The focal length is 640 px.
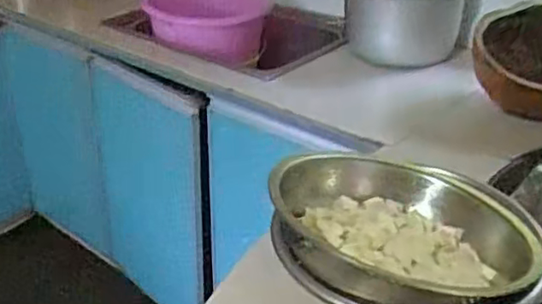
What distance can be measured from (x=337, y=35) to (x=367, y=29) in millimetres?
103

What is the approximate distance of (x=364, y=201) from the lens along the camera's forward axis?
80.2 cm

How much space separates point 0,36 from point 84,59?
0.307 metres

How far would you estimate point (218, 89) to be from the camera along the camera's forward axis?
1230 millimetres

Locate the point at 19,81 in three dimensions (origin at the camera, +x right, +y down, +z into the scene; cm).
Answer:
(-64.8, -18.2, 159.0)

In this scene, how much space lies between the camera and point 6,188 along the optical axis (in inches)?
69.51

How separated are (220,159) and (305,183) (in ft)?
2.114

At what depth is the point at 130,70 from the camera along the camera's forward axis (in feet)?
4.613

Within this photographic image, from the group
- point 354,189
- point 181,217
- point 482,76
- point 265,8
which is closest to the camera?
point 354,189

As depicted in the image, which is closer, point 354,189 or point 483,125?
point 354,189

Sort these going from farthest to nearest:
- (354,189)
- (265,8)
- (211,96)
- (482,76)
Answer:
(265,8) > (211,96) > (482,76) > (354,189)

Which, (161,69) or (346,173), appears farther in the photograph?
(161,69)

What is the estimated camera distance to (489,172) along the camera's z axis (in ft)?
3.153

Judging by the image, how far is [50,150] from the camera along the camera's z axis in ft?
5.643

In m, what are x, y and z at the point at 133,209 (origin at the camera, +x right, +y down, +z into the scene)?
(-0.376, 0.158, 1.722)

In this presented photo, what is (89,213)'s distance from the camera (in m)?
1.802

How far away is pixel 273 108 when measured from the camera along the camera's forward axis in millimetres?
1240

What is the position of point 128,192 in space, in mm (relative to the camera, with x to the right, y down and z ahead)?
(-383, 109, 1688)

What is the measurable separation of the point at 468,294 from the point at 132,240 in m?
1.358

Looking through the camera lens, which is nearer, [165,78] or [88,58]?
[165,78]

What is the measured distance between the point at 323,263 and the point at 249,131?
0.678 m

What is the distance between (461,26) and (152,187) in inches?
33.01

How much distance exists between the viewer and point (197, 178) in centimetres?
150.0
